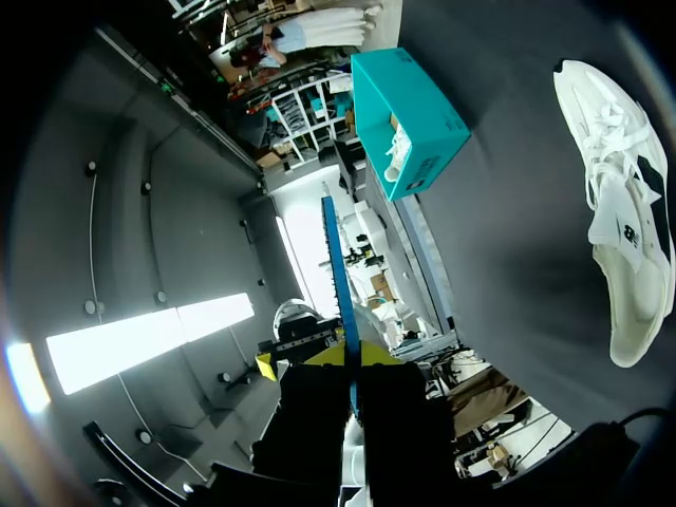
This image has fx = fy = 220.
The distance from the camera to the point at (199,198) is 10 ft.
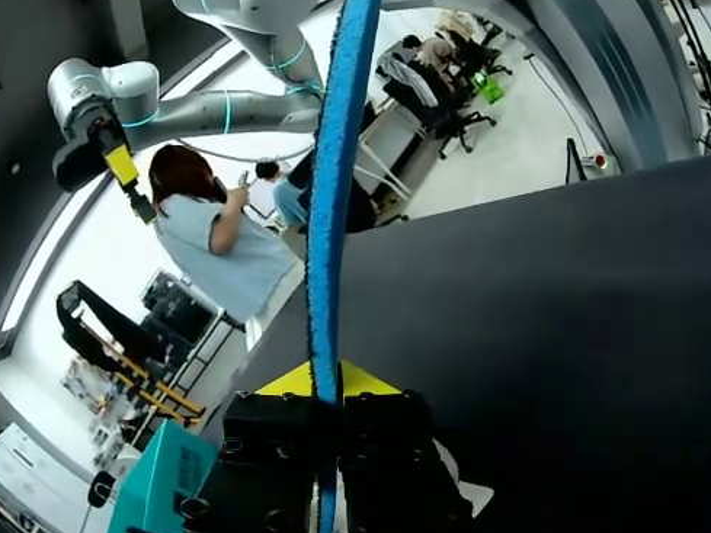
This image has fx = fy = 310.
The distance from the camera to the point at (130,360) is 6 ft.
